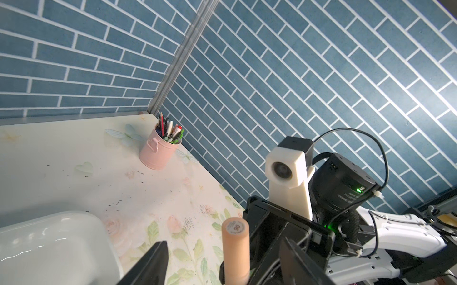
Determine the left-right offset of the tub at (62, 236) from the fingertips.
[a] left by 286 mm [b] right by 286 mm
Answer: a
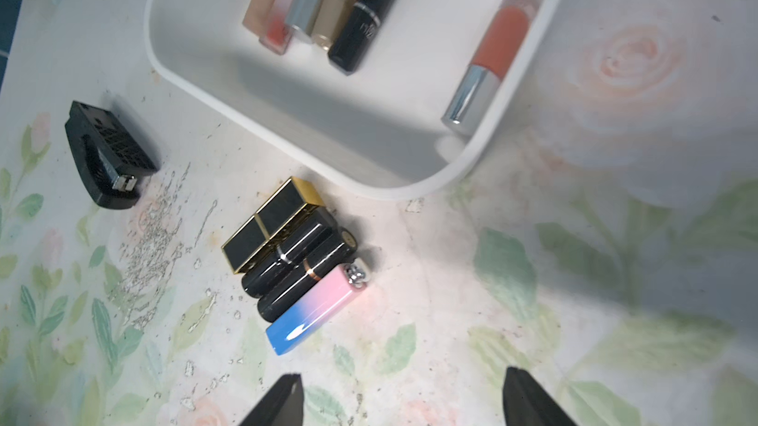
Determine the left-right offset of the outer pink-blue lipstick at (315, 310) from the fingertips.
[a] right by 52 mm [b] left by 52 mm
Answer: b
